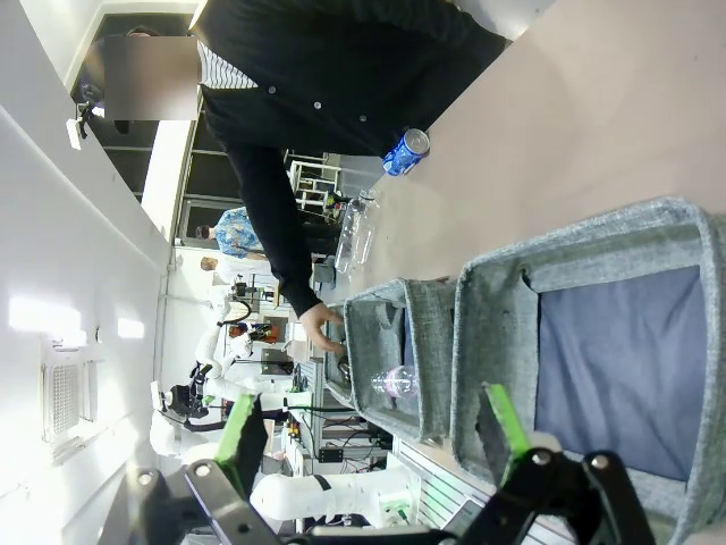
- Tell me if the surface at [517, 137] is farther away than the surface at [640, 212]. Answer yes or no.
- yes
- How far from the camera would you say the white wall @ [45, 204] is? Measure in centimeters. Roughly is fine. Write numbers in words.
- two hundred twenty-one centimetres
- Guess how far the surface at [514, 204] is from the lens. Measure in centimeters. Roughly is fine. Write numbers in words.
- forty-eight centimetres
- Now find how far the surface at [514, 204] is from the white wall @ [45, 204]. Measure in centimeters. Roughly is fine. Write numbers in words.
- three hundred centimetres
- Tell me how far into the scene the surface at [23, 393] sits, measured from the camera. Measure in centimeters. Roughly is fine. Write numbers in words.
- one hundred eighty-eight centimetres
